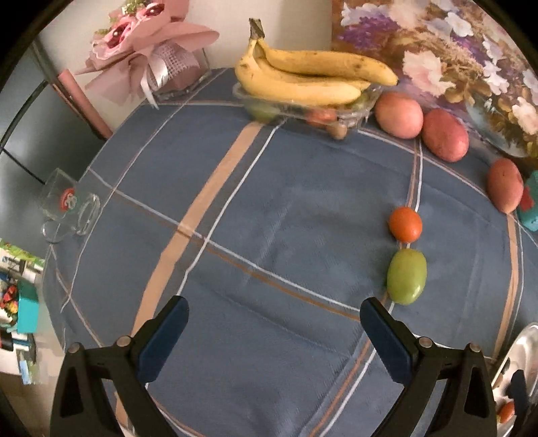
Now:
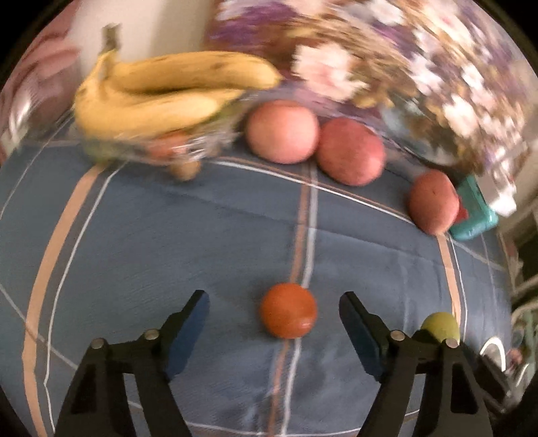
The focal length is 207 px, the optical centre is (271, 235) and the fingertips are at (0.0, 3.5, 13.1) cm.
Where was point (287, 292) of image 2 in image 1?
[407, 210]
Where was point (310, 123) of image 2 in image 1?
[418, 111]
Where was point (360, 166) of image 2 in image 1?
[451, 147]
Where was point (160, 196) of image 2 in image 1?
[319, 146]
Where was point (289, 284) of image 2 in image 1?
[407, 207]
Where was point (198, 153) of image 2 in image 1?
[349, 123]
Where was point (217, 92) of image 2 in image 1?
[356, 83]
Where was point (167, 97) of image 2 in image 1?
[323, 82]
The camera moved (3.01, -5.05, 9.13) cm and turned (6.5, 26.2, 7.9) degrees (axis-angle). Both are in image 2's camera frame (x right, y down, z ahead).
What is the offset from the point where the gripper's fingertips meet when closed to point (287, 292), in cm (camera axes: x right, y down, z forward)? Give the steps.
Same point in image 1: (407, 210)
Lens distortion: too large to triangulate
Estimated depth ~ 12.3 cm
Right of the camera = (x - centre x) * depth / focal length = (287 - 271) * 12.3 / 207 = 1.0 cm
Down from the camera = (y - centre y) * depth / focal length = (292 - 235) * 12.3 / 207 = 3.4 cm
From the fingertips = (right, down, depth) - fingertips = (1.0, 3.4, 12.3) - (0.0, 3.5, 13.1) = (1.0, -0.1, -0.8) cm
Between the fingers? yes
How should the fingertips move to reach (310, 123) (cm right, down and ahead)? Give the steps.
Same point in image 1: (418, 111)
Lens distortion: too large to triangulate
Estimated depth ~ 17.7 cm
Right of the camera ~ 3.7 cm
Down from the camera ~ -10.9 cm
From the fingertips = (right, down, depth) - fingertips = (3.7, -10.9, 17.7) - (0.0, 3.5, 13.1) = (3.7, -14.4, 4.6) cm
Between the fingers? no
